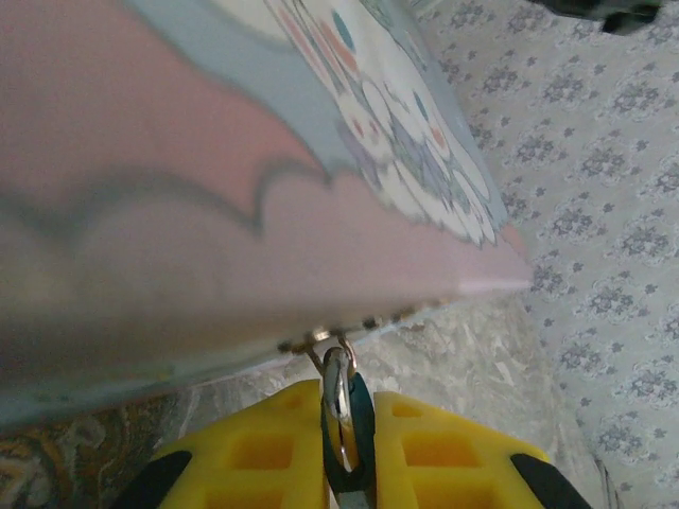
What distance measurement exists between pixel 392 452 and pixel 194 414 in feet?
0.19

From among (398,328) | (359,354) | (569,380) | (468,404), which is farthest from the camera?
(569,380)

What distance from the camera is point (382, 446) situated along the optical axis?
0.214 ft

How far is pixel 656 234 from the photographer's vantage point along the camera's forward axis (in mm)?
525

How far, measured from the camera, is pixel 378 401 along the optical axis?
8.2cm

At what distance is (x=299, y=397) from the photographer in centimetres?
8.3

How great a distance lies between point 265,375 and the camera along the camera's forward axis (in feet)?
0.41

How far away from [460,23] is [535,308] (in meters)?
0.44

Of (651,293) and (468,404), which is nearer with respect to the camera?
(468,404)

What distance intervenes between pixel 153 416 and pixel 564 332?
603 millimetres

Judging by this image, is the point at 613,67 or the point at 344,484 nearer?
the point at 344,484

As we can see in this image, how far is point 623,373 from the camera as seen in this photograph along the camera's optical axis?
1.793 feet

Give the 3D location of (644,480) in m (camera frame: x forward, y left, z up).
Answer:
(0.539, -0.392, -0.295)

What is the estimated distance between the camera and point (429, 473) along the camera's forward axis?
0.192 feet

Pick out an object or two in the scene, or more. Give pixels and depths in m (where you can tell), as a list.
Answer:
- padlock [361,419]: 0.075 m
- small metal fitting [317,340]

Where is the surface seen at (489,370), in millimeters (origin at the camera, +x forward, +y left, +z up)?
(311, -109, -87)

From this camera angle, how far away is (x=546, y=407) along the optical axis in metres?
0.42

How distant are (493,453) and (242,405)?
74 mm
